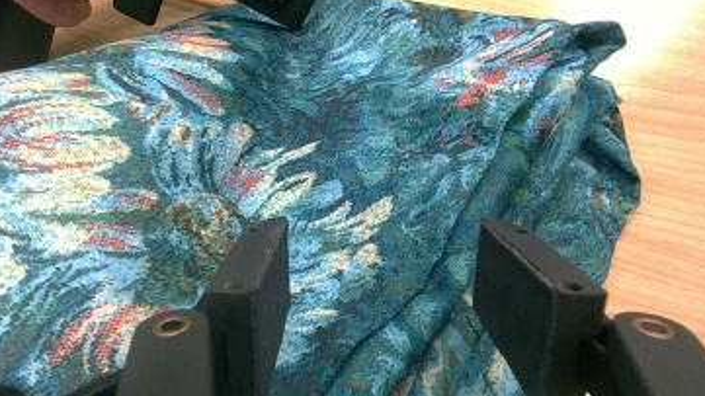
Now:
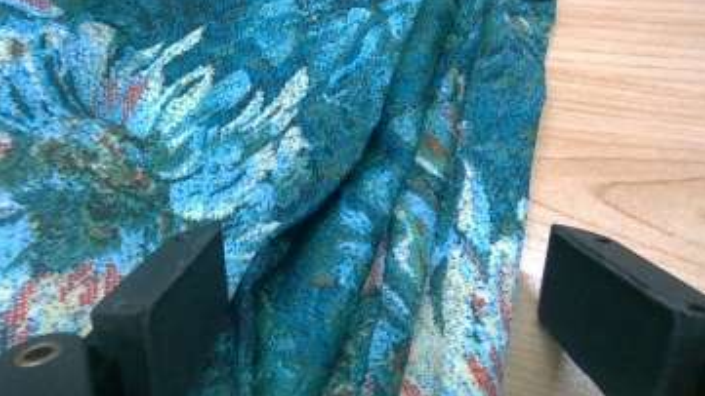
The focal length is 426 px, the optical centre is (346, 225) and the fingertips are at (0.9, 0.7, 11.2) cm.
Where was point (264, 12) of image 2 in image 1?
[368, 142]
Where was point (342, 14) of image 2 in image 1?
[428, 157]
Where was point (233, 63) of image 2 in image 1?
[332, 173]
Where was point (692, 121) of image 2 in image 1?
out of view
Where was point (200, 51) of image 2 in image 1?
[310, 159]
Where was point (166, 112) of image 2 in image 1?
[271, 201]
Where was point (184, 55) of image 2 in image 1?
[297, 160]
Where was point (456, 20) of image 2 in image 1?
[530, 177]
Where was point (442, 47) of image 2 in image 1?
[510, 200]
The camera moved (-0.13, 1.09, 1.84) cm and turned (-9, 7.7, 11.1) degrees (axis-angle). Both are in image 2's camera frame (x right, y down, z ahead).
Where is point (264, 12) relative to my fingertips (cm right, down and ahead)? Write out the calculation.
Match in image 1: (368, 142)
Lens distortion: small
Corrected for the turn = (368, 142) rotated by (9, -7.7, -11.1) degrees = (287, 72)
Disparity in y = 72 - 12 = 60 px
Pixels from centre = 72 - 225 = -153 px
Depth = (focal length · move down - pixels from centre · move ahead) / disparity = (426 · 1.09 - (-153) · 1.84) / 60 = (464.34 - (-281.52)) / 60 = 745.86 / 60 = 12.4 cm
Right of the camera = (x - centre x) · depth / focal length = (264 - 346) · 12.4 / 426 = -2.4 cm
Down from the camera = (y - centre y) · depth / focal length = (12 - 225) · 12.4 / 426 = -6.2 cm
Offset = (right, down, depth) - fingertips = (-2.4, -6.2, 12.4) - (0.9, 0.7, 11.2) = (-3.3, -6.9, 1.2) cm
Between the fingers? no
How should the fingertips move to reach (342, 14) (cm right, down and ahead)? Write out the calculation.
Match in image 1: (428, 157)
Lens distortion: small
Corrected for the turn = (428, 157) rotated by (9, -7.7, -11.1) degrees = (351, 78)
Disparity in y = 78 - 14 = 64 px
Pixels from centre = 78 - 225 = -147 px
Depth = (focal length · move down - pixels from centre · move ahead) / disparity = (426 · 1.09 - (-147) · 1.84) / 64 = (464.34 - (-270.48)) / 64 = 734.82 / 64 = 11.5 cm
Right of the camera = (x - centre x) · depth / focal length = (342 - 346) · 11.5 / 426 = -0.1 cm
Down from the camera = (y - centre y) · depth / focal length = (14 - 225) · 11.5 / 426 = -5.7 cm
Offset = (right, down, depth) - fingertips = (-0.1, -5.7, 11.5) - (0.9, 0.7, 11.2) = (-1.0, -6.4, 0.3) cm
Between the fingers? no
